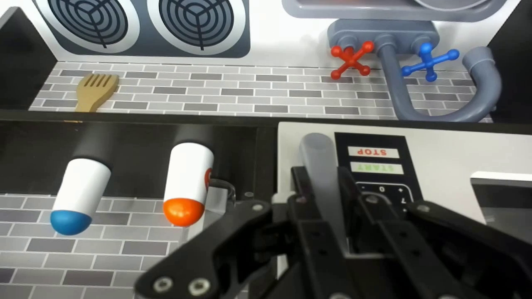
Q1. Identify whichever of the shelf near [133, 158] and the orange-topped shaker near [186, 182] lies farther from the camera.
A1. The shelf.

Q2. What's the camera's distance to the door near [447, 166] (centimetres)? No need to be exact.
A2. ~20 cm.

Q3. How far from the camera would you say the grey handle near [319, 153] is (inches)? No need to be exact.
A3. ~7 in.

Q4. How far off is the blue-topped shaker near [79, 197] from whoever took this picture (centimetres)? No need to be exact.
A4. ~23 cm.

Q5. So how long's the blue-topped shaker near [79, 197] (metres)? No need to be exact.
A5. ~0.06 m.

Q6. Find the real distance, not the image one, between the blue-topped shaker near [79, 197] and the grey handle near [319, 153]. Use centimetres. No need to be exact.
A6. ~18 cm.

